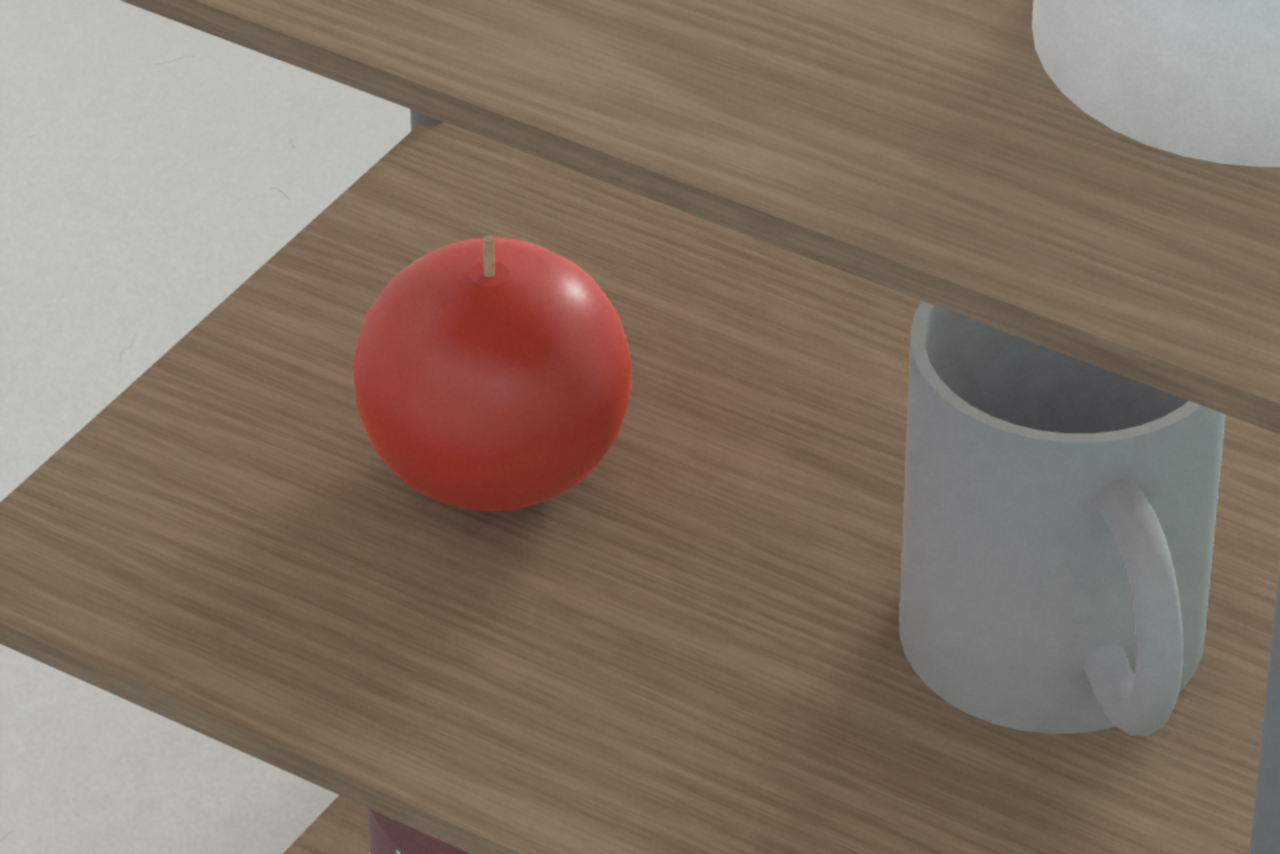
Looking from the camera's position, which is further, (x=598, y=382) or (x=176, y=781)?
(x=176, y=781)

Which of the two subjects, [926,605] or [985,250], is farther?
[926,605]

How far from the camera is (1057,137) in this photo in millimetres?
956

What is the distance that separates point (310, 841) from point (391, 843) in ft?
0.518

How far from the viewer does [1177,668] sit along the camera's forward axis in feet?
3.485

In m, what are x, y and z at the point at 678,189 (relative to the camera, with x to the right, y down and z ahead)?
(0.007, -0.045, 0.948)

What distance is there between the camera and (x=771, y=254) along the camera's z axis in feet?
4.119

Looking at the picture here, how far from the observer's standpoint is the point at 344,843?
1378 mm

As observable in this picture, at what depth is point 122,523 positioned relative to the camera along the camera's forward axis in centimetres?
117.7

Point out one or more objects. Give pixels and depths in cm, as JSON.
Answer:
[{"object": "mug", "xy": [1051, 532], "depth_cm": 108.2}]

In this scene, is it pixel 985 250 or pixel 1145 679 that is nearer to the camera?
pixel 985 250

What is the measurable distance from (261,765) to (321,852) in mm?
47

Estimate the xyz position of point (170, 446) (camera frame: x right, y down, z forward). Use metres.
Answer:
(-0.113, 0.005, 1.198)

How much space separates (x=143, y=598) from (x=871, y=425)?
0.182 meters

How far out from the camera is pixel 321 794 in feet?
4.605

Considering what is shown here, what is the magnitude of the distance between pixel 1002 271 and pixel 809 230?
3.8cm

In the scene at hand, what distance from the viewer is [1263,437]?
1.199m

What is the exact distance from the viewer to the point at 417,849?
1.219 m
